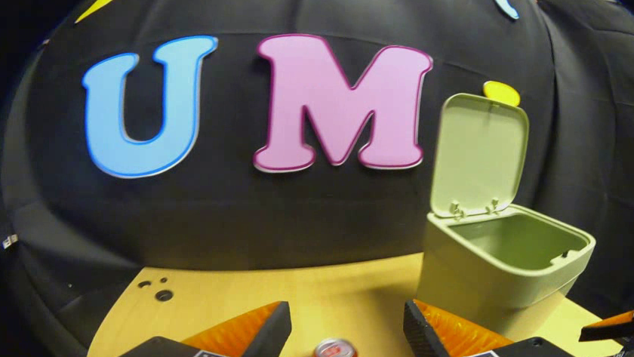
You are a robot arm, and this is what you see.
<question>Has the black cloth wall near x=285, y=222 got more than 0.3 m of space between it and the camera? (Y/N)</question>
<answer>Y</answer>
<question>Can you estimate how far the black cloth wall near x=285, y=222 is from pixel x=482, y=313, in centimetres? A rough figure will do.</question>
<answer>It comes to 44 cm.</answer>
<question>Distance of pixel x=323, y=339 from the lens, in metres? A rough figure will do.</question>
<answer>Around 0.35 m.</answer>
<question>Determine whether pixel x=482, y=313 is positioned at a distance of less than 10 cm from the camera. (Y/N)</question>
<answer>N</answer>
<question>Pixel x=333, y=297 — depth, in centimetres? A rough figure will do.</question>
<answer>48 cm.</answer>
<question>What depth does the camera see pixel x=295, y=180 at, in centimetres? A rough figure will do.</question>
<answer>Pixel x=295, y=180 sits about 50 cm away.</answer>
